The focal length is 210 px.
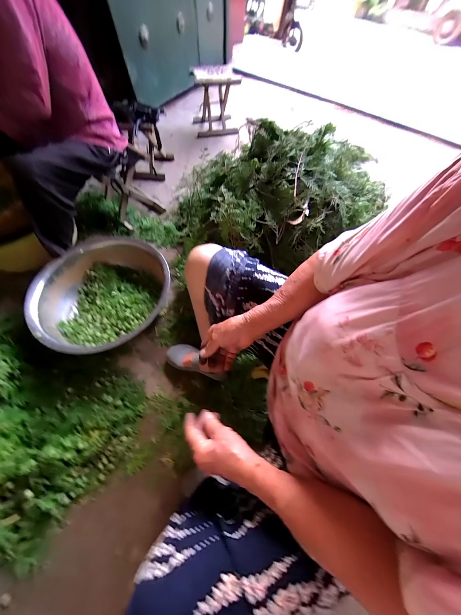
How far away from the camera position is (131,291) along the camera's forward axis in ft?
2.696

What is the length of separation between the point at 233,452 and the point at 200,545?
0.357 feet

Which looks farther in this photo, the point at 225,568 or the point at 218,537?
the point at 218,537

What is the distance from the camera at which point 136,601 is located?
233 mm

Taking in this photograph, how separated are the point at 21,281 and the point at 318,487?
3.762 ft

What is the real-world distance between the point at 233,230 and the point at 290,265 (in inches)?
8.17

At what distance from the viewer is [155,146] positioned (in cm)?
109.8

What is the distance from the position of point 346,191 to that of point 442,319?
0.681 m

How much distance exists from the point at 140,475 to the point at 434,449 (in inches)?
27.66

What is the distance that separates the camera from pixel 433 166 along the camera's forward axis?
125.0 cm

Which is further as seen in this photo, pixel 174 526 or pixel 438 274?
pixel 174 526

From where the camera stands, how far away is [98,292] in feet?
2.705

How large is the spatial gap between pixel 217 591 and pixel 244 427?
37.8cm

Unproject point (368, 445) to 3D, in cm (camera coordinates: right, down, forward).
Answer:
(13.0, 13.0, 19.9)

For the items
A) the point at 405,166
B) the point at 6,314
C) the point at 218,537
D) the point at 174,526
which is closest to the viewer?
the point at 218,537

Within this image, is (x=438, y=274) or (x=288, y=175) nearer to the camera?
(x=438, y=274)

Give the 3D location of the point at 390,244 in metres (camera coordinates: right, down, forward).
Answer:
(0.165, -0.064, 0.218)

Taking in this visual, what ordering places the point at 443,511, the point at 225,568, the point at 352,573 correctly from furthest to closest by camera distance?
the point at 225,568 → the point at 352,573 → the point at 443,511

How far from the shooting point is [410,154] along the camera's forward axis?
123.8cm

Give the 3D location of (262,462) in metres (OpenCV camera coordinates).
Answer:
(0.043, 0.210, 0.287)

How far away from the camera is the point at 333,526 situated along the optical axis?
23.5 cm

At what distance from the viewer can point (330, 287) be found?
0.311m

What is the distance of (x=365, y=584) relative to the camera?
0.672 ft
